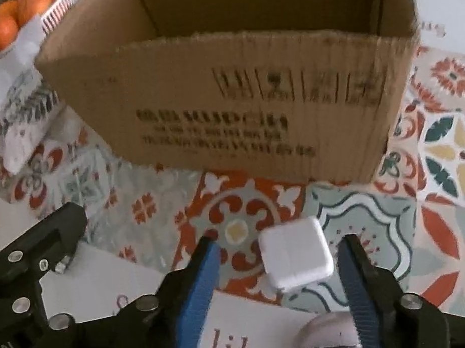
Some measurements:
How wide should I open the fingers to get around the white charger block (centimetres)? Return JSON.
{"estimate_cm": 4.4}
Checking: how far is the white charger block from my camera right now (centimetres)? Return JSON.
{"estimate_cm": 19.6}
Quick one: depth of the cardboard box (centimetres)? Return JSON.
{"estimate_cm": 16.2}
